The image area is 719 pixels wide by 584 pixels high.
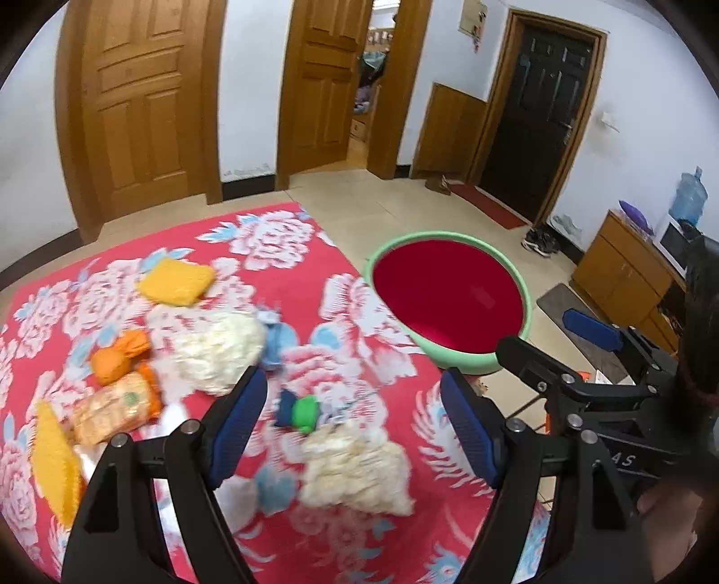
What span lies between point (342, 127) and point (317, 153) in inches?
13.39

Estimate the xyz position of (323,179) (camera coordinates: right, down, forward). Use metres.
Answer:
(-0.238, -0.869, 1.892)

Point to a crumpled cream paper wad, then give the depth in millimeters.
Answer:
(359, 467), 134 millimeters

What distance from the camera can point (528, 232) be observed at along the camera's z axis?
1.724 meters

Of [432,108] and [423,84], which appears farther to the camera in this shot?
[432,108]

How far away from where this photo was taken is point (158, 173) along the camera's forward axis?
1.265m

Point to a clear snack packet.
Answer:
(112,415)

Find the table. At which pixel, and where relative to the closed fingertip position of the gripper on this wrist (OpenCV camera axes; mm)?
[287, 269], offset (-75, -65, 169)

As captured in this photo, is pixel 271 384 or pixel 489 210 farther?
pixel 489 210

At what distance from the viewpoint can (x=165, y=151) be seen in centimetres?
119.9

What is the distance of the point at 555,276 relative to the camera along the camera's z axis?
4.856 feet

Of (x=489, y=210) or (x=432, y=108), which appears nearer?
(x=432, y=108)

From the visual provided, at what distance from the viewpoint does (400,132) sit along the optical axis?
1.828 meters

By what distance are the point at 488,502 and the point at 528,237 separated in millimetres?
1993

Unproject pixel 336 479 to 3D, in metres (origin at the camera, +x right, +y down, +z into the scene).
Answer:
(-0.010, 0.098, 0.126)

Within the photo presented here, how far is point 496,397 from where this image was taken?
2.682ft

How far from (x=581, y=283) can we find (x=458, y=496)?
184.3 centimetres

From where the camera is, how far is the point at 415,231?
153.4cm

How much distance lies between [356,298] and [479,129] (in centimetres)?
266.0

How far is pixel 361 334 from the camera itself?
0.250m
